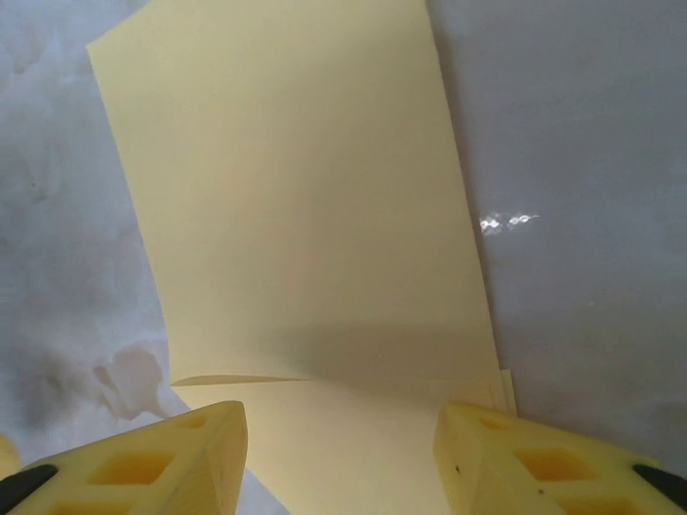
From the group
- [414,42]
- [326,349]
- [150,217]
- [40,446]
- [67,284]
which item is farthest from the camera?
[40,446]

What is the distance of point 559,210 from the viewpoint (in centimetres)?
7.5

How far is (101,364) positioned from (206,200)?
0.08m

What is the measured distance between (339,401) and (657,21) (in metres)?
0.10

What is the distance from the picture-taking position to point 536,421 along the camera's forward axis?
0.273ft

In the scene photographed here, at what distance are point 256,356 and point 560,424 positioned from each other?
7.5cm

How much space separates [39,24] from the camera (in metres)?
0.14

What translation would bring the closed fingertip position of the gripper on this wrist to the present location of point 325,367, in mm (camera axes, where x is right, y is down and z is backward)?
(-5, -9, -12)

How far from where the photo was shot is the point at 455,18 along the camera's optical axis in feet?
0.26

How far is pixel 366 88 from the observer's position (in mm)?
88

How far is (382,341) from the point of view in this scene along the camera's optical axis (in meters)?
0.10

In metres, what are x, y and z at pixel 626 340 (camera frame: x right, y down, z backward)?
(0.050, 0.014, -0.074)

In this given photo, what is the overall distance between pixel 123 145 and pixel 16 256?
3.26 inches

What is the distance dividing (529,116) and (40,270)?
6.85 inches

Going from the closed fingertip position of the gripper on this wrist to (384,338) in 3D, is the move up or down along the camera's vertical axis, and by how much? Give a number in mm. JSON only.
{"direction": "up", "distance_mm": 18}

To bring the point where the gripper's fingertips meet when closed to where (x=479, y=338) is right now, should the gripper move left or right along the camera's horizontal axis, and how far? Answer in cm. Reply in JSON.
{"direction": "right", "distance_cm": 2.7}

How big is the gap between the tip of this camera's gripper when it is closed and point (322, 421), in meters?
0.02

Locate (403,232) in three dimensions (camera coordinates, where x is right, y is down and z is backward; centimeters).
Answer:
(1.3, -0.6, -9.0)

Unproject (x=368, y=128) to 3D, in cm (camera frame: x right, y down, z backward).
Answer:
(0.5, -2.8, -8.9)

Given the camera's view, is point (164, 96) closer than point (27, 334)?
Yes

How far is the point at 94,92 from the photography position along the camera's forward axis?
0.13 m

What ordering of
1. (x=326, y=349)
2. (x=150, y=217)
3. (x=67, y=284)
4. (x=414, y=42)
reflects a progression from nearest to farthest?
1. (x=414, y=42)
2. (x=326, y=349)
3. (x=150, y=217)
4. (x=67, y=284)

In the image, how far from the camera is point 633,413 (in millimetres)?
75

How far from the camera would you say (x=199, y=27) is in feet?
0.35

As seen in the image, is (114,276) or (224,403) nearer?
(224,403)

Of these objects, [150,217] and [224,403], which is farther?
[150,217]

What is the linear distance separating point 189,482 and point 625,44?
0.317 ft
